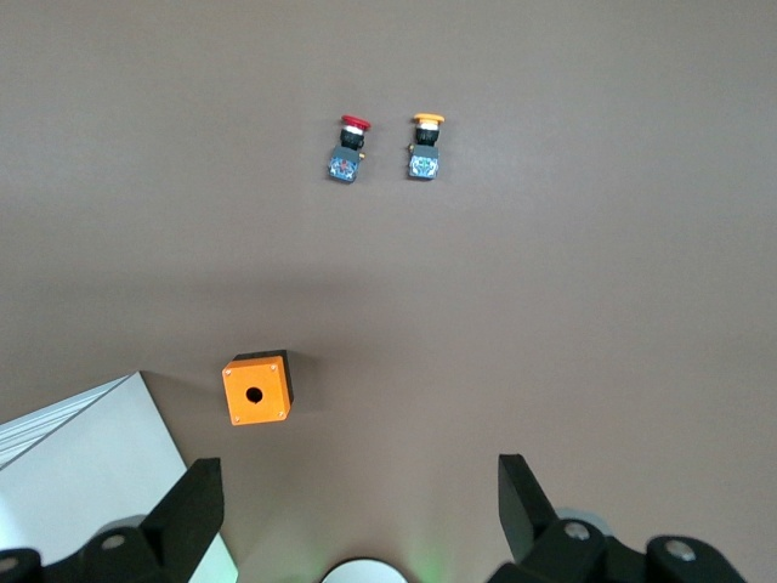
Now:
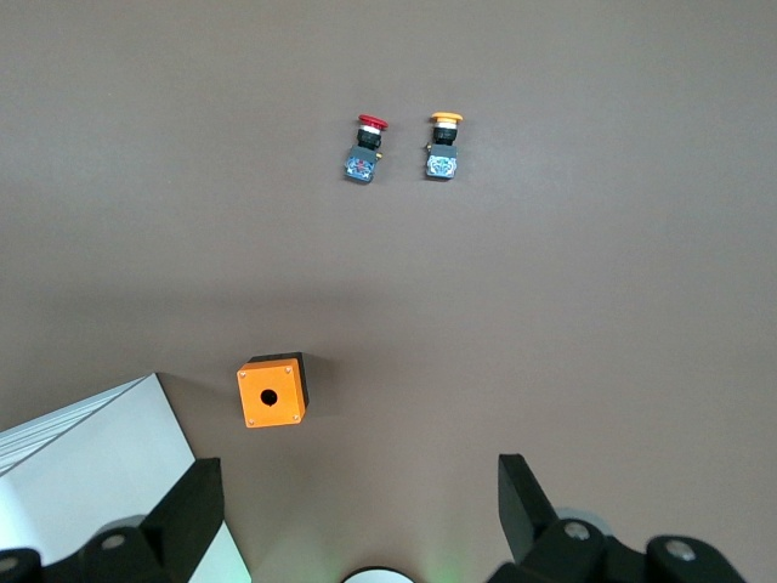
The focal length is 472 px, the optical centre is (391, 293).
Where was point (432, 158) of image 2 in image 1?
[415, 158]
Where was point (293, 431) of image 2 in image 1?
[278, 428]
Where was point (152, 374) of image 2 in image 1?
[136, 373]
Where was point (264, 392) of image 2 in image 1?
[249, 390]
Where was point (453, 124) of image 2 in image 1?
[435, 125]
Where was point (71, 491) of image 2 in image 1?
[57, 491]
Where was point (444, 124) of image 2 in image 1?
[426, 125]
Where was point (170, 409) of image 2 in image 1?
[155, 408]
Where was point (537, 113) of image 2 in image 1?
[517, 115]
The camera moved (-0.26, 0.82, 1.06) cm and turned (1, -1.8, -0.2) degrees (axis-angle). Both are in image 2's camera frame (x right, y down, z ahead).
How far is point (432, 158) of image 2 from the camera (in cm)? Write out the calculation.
In image 1: (415, 158)
Lens distortion: small
With the camera's turn undone = (415, 158) rotated by (-1, 1.8, 0.2) degrees = (430, 167)
Parallax in y = 167 - 158 = 9 px, too small to triangulate
Estimated depth ≈ 57.8 cm
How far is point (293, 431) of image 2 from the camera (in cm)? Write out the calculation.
In image 1: (278, 428)
Lens distortion: small
With the camera's turn undone = (278, 428) rotated by (-1, 1.8, 0.2) degrees = (293, 436)
Parallax in y = 436 - 431 = 5 px, too small to triangulate
Estimated depth ≈ 67.0 cm
